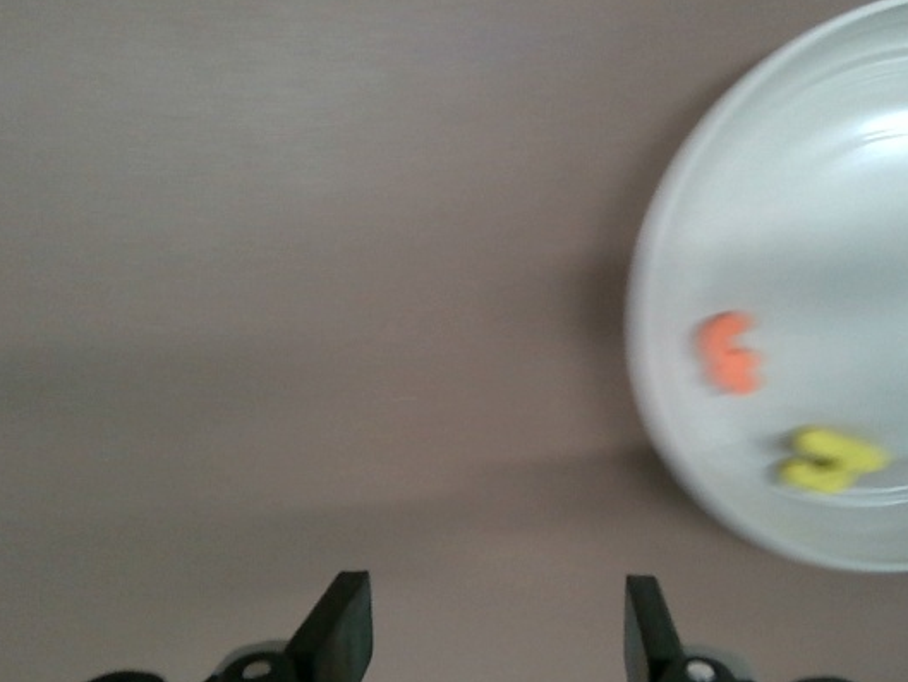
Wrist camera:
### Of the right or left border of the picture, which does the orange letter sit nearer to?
Right.

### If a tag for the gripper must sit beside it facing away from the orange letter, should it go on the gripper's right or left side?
Left.

